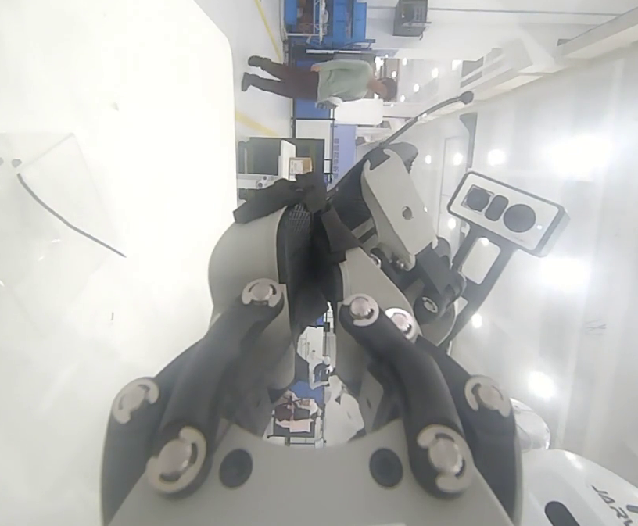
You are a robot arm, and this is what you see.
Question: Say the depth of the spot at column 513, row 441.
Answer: 0.07 metres

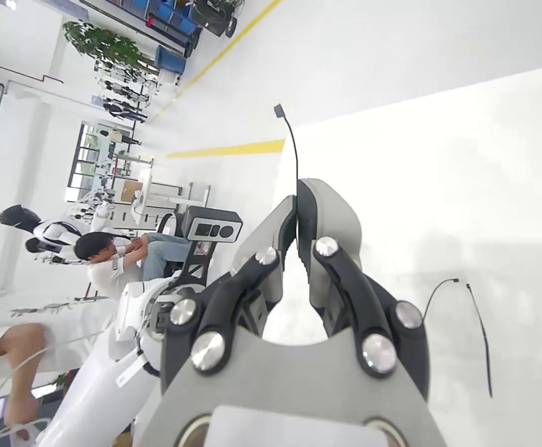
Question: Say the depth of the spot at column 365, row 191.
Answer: 0.34 metres

